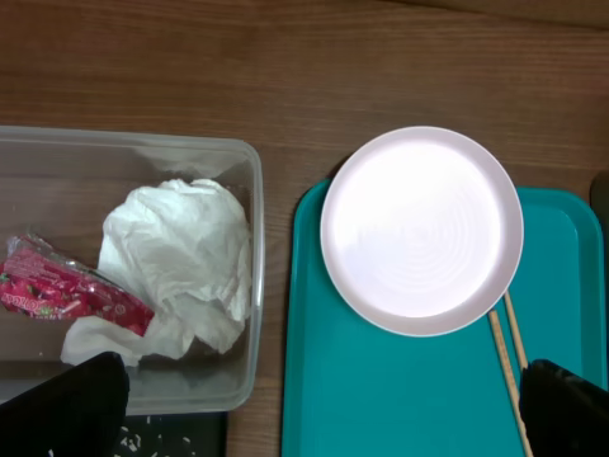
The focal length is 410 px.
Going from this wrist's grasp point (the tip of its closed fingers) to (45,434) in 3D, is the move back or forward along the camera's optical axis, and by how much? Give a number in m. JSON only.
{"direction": "back", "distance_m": 0.025}

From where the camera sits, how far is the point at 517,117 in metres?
0.424

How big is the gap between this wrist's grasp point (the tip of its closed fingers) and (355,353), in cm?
29.4

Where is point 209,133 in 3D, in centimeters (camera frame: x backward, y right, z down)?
(-39.4, -8.8, -8.9)

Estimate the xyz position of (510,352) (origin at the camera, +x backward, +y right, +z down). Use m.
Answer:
(-0.383, 0.198, 0.119)

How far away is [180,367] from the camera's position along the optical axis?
0.360 metres

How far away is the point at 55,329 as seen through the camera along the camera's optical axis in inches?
14.17

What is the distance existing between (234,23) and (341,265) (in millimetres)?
260

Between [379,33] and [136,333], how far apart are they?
36.9cm

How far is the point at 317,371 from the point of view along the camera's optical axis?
0.369 metres

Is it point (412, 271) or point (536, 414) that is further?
point (412, 271)

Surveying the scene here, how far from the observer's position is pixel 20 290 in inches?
13.17

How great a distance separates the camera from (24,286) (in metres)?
0.335

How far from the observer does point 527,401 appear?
9.1 cm

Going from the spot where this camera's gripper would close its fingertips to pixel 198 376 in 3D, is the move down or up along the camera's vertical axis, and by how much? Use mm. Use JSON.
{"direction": "down", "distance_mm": 90}

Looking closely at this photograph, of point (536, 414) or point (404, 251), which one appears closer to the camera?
point (536, 414)

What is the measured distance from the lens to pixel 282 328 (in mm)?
377

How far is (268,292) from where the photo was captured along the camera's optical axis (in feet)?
1.247

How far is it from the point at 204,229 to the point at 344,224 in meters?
0.123

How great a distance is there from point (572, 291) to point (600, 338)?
0.162 feet

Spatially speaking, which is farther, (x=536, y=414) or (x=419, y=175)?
(x=419, y=175)

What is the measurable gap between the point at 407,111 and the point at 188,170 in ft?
0.730

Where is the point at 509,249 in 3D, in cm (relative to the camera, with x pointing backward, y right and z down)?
(-37.3, 19.1, 1.9)

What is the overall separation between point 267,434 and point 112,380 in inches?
12.20

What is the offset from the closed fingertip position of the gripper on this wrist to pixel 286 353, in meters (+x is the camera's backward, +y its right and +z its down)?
(-0.271, -0.020, 0.077)
